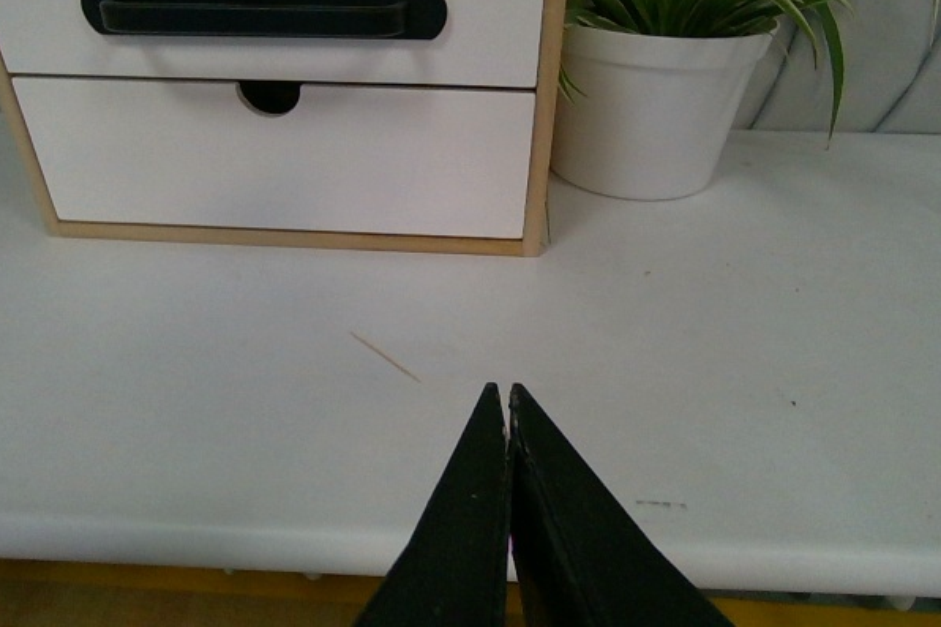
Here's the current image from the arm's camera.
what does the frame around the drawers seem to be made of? It looks like light-coloured wood or plywood.
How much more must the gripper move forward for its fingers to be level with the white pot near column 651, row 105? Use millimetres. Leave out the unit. 382
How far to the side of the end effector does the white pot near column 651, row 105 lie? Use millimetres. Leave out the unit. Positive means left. -149
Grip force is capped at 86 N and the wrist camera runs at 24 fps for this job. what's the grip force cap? 86 N
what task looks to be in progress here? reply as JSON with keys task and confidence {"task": "unclear, possibly picking up the thin stick or opening a drawer", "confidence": "low"}
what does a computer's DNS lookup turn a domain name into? an IP address
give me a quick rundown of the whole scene A black two-fingered gripper points in from the bottom edge over a white tabletop. At the back there's a drawer unit with white fronts and a wood-coloured frame, with a leafy green plant in a white pot to its right. A thin tan stick-like piece and a few small dark specks lie on the surface.
